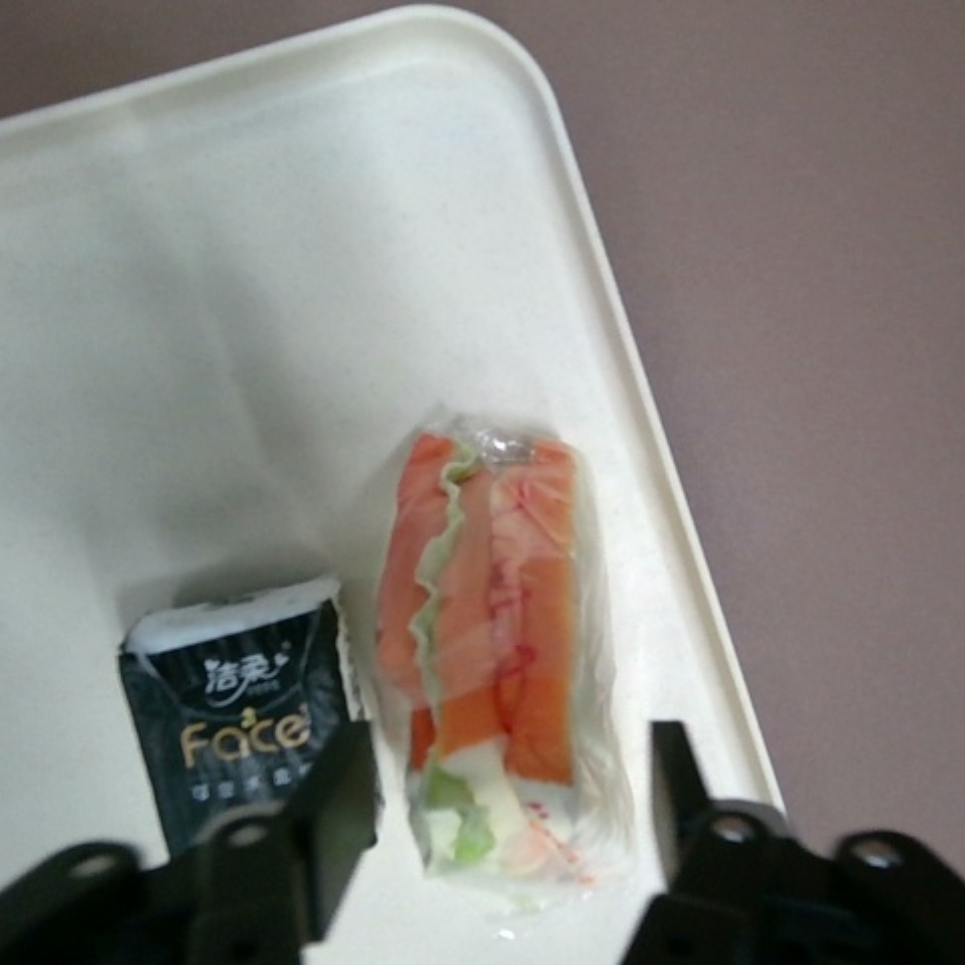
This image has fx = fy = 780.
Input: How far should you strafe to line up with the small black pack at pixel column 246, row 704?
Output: left: 7.4 cm
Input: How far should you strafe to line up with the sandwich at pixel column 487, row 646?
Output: left: 0.8 cm
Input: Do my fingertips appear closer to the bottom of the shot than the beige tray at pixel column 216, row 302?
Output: yes
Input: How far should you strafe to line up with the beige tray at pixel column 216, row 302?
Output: left: 8.8 cm
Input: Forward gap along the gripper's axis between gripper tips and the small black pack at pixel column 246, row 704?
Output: 4.4 cm
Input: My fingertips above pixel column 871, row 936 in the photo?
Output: yes
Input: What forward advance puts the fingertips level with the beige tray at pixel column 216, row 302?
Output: 7.1 cm
